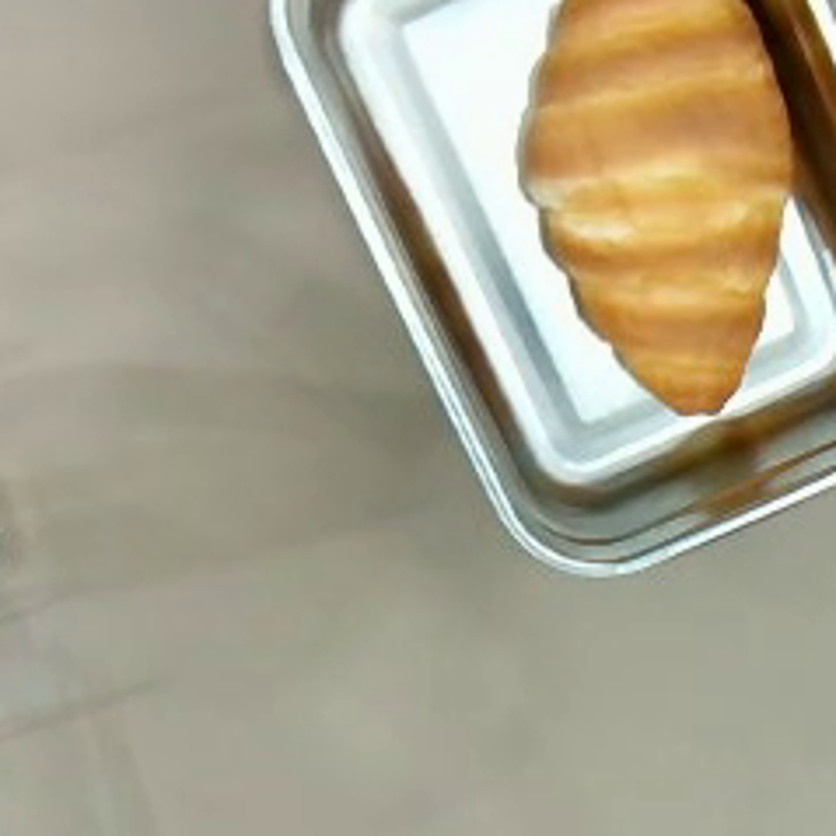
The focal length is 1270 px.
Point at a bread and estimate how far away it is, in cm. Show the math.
Pixel: (659, 152)
Edge pixels: (530, 117), (791, 166)
Size in pixels = sqrt((791 - 530)**2 + (166 - 117)**2) = 266 px
Physical size ~ 6.9 cm
Depth = focal length * physical size / size in pixels = 1270 * 6.9 / 266 = 32.9 cm
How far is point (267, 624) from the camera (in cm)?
39.2
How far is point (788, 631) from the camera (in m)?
0.39
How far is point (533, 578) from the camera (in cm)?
38.8
